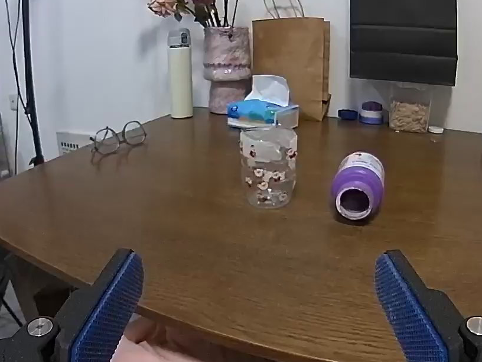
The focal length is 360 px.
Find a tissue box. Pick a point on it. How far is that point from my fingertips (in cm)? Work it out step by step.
Where the fingertips would meet: pixel (261, 254), depth ≈ 12.9 cm
Tissue box: pixel (249, 113), depth ≈ 80.2 cm
Forward = object depth − fingertip depth = 80.2 − 12.9 = 67.3 cm
Right of the fingertips ≈ -2.1 cm
Down from the fingertips ≈ -12.7 cm
Distance = √(forward² + right² + down²) = √(67.3² + (-2.1)² + (-12.7)²) = 68.5 cm
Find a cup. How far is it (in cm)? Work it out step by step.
Pixel: (269, 151)
Opposite edges: (242, 167), (295, 167)
Size in pixels = 295 − 242 = 53 px
Actual size ≈ 6.5 cm
Depth = focal length × actual size ÷ size in pixels = 360 × 6.5 ÷ 53 = 44.2 cm
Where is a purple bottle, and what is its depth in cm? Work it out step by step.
Pixel: (357, 186)
Opposite edges: (331, 184), (383, 187)
Size in pixels = √((383 − 331)² + (187 − 184)²) = 52 px
Actual size ≈ 6.2 cm
Depth = focal length × actual size ÷ size in pixels = 360 × 6.2 ÷ 52 = 42.9 cm
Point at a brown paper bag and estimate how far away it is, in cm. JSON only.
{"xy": [292, 47], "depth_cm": 92.2}
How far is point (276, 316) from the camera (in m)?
0.271
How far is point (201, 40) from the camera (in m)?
1.045
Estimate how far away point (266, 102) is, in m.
0.817
